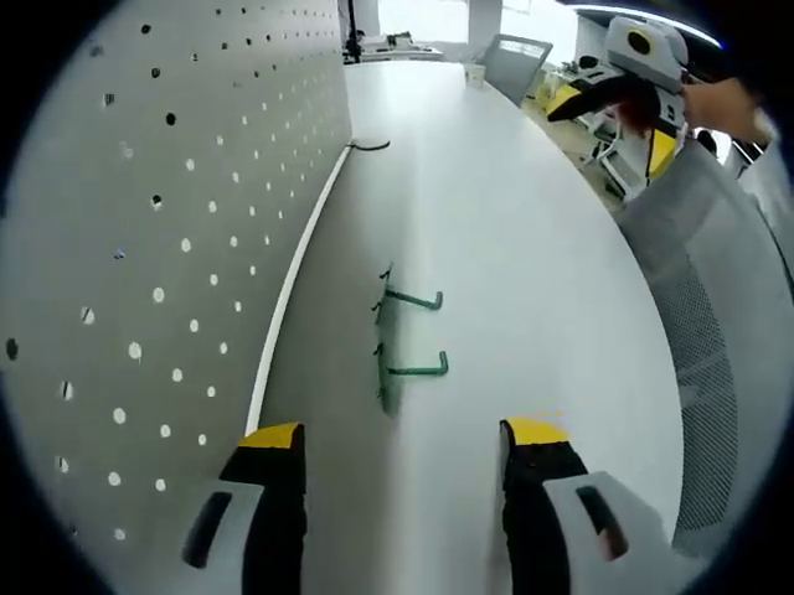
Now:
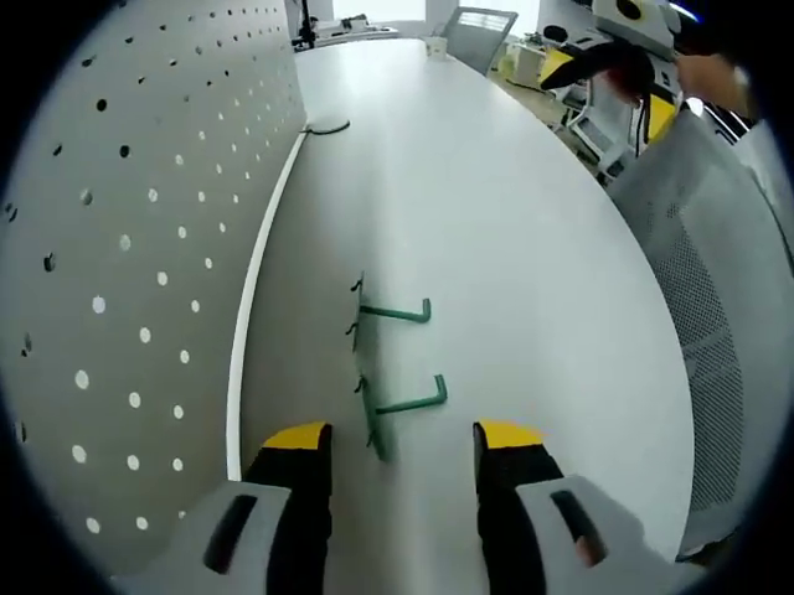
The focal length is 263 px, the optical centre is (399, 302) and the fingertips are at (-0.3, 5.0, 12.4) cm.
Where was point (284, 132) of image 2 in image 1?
[327, 137]
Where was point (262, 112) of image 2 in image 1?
[307, 114]
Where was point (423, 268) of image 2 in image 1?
[441, 266]
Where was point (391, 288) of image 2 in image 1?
[413, 278]
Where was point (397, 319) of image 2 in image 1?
[414, 304]
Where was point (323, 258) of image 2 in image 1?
[358, 252]
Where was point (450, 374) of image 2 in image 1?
[454, 353]
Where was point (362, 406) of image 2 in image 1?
[377, 366]
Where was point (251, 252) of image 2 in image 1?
[293, 252]
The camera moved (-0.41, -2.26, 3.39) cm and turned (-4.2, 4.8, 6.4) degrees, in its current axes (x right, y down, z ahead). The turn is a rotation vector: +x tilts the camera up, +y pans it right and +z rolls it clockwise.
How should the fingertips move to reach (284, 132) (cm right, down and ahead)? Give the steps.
Same point in image 1: (327, 137)
Lens distortion: too large to triangulate
Depth by eye ≈ 20.4 cm
Right of the camera ≈ -11.6 cm
Down from the camera ≈ -17.1 cm
From the fingertips = (right, down, depth) − fingertips = (-11.6, -17.1, 20.4) − (-0.3, 5.0, 12.4) = (-11.3, -22.1, 8.0) cm
Between the fingers? no
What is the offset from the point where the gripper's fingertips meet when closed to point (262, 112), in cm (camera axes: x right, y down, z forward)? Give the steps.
Same point in image 1: (307, 114)
Lens distortion: too large to triangulate
Depth by eye ≈ 15.1 cm
Right of the camera ≈ -11.3 cm
Down from the camera ≈ -15.7 cm
From the fingertips = (right, down, depth) − fingertips = (-11.3, -15.7, 15.1) − (-0.3, 5.0, 12.4) = (-11.0, -20.7, 2.7) cm
Between the fingers? no
